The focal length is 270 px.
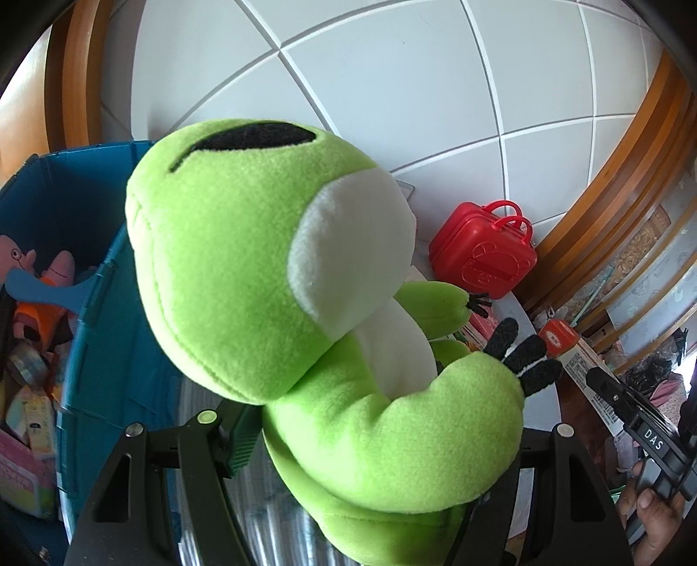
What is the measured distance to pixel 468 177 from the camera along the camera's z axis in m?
0.743

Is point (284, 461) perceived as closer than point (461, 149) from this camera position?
Yes

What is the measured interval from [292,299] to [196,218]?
3.0cm

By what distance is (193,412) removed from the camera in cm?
34.8

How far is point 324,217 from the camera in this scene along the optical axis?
0.061m

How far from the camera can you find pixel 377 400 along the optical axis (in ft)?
0.222

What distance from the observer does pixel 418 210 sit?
82.4 cm

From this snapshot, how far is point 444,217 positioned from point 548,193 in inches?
21.28

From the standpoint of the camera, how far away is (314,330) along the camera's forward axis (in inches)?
2.62

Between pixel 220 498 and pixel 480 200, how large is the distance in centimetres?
101.8

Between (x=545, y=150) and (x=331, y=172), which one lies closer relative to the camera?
(x=331, y=172)

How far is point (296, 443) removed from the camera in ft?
0.222

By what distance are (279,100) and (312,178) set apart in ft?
1.885

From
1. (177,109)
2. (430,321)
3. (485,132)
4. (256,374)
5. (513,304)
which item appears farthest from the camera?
(513,304)

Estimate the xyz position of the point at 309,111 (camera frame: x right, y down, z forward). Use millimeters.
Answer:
(-84, -413, 495)

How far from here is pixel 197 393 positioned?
36.9 cm

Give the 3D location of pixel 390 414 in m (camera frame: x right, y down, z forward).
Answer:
(0.011, 0.030, 0.063)
